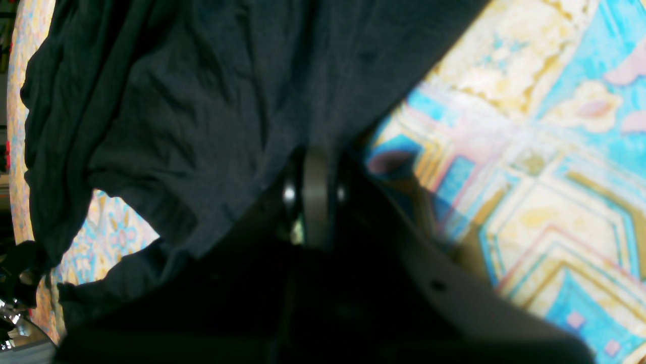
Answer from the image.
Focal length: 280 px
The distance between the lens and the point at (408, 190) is 101 mm.
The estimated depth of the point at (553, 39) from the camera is 73 mm.
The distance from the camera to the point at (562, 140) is 74 mm.
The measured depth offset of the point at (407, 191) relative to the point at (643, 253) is 35 mm.
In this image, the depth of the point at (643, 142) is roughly 65 mm.
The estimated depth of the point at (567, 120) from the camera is 73 mm.
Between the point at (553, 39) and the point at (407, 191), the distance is 59 mm.
